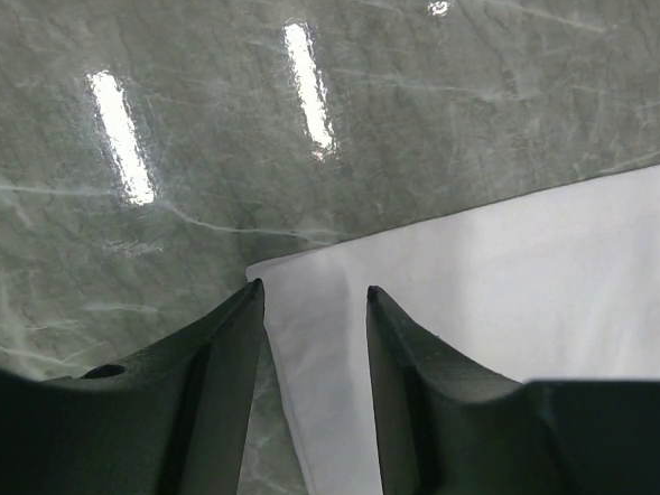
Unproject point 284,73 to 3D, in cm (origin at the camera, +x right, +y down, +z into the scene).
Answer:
(-1.7, -6.5, 16.3)

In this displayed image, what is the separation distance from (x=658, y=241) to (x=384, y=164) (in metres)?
0.14

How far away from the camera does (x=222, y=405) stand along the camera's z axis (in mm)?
96

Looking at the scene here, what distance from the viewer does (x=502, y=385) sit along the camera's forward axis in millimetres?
69

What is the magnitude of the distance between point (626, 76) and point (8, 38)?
242 millimetres

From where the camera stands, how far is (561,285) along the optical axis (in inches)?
8.12

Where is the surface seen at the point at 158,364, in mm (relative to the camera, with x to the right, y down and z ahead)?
(-31, 21, 80)

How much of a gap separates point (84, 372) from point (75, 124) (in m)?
0.10

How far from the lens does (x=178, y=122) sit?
16.0 centimetres

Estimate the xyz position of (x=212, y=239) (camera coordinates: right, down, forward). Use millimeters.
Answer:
(-46, -3, 172)

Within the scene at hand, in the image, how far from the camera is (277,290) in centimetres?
18.1

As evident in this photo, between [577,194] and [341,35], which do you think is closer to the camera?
[341,35]

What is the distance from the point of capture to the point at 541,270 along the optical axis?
20.2 centimetres

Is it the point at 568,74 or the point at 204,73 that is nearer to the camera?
the point at 204,73

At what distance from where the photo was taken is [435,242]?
18.9 cm

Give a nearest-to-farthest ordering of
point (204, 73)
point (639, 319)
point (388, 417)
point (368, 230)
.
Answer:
point (388, 417) < point (204, 73) < point (368, 230) < point (639, 319)

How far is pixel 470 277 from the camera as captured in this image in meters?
0.20

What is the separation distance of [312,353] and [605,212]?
0.15m

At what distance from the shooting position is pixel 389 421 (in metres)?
0.09

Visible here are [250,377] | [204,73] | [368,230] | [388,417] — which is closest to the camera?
[388,417]

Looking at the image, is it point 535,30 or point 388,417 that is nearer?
point 388,417

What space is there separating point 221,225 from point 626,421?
155 mm

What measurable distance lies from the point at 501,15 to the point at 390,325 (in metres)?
0.14
